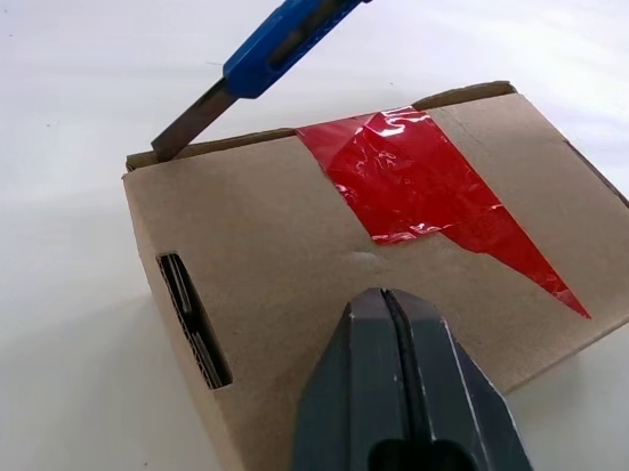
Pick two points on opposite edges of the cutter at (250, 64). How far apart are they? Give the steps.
Actual span ~ 1.1 cm
Edges: (238, 50), (268, 86)
Span in the image = sqrt((268 - 238)**2 + (86 - 50)**2) = 47 px
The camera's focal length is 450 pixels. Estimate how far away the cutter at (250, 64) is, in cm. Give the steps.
Distance from the camera = focal length * actual span / span in the image = 450 * 1.1 / 47 = 10.5 cm
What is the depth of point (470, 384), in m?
0.065
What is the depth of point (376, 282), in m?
0.113
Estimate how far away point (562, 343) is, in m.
0.115
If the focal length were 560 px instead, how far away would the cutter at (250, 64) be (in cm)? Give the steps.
Distance from the camera = focal length * actual span / span in the image = 560 * 1.1 / 47 = 13.1 cm
